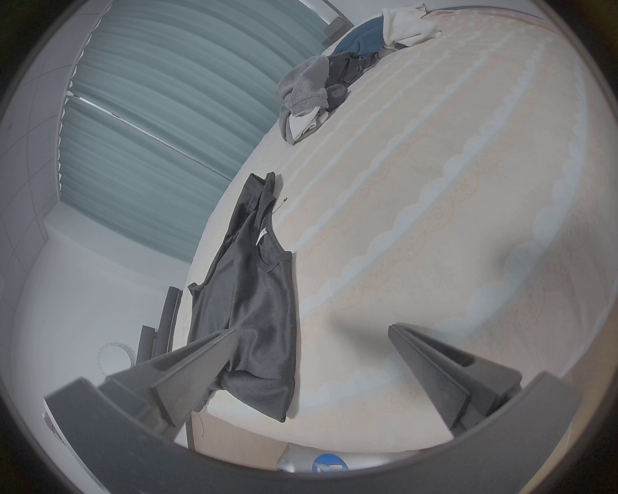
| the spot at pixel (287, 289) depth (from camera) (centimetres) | 17 |
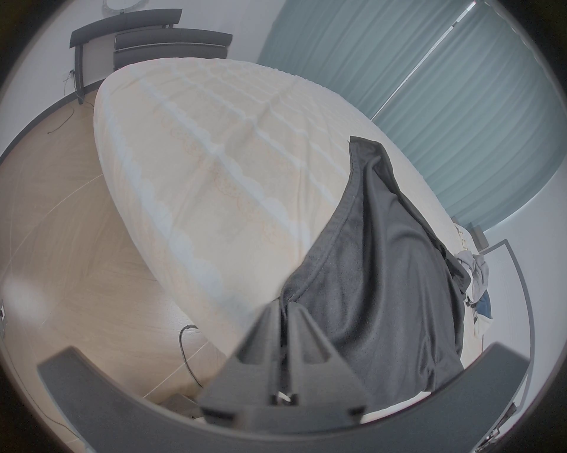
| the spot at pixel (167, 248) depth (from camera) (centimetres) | 9 |
